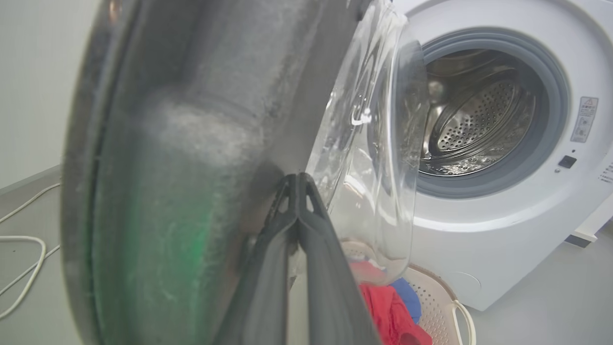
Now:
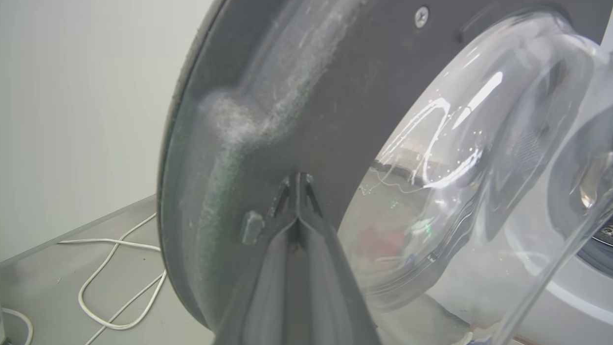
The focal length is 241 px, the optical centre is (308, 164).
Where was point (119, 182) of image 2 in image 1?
out of view
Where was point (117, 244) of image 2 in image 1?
out of view
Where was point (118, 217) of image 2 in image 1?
out of view
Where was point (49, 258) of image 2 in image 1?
out of view
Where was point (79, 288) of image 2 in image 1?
out of view
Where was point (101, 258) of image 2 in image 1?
out of view
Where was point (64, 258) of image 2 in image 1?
out of view
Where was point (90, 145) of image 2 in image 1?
out of view
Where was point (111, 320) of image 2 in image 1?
out of view
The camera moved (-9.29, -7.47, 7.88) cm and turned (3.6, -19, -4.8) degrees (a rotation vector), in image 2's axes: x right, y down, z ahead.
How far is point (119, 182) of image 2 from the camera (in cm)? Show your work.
In image 1: out of view, so can't triangulate
Estimated depth ≈ 72.2 cm
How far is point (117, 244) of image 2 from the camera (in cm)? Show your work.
In image 1: out of view, so can't triangulate
Estimated depth ≈ 70.8 cm
